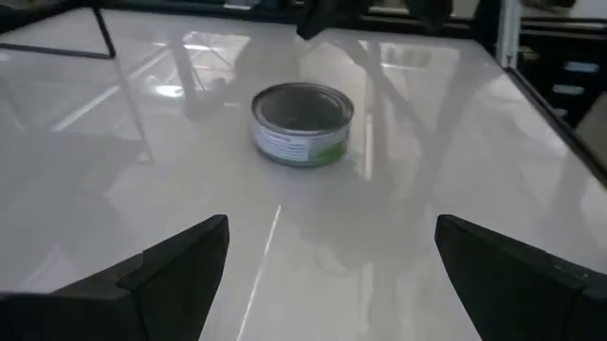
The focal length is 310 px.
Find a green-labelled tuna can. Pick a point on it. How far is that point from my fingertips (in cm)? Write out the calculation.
Where the fingertips would meet: at (334, 228), depth ~ 11.0 cm
Green-labelled tuna can: at (302, 110), depth ~ 25.4 cm
Forward = object depth - fingertip depth = 25.4 - 11.0 = 14.4 cm
Right of the fingertips ~ -1.3 cm
Down from the fingertips ~ -7.2 cm
Total distance = sqrt(forward**2 + right**2 + down**2) = sqrt(14.4**2 + (-1.3)**2 + (-7.2)**2) = 16.2 cm
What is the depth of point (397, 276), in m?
0.181
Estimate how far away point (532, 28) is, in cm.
49.7
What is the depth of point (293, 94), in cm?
27.0
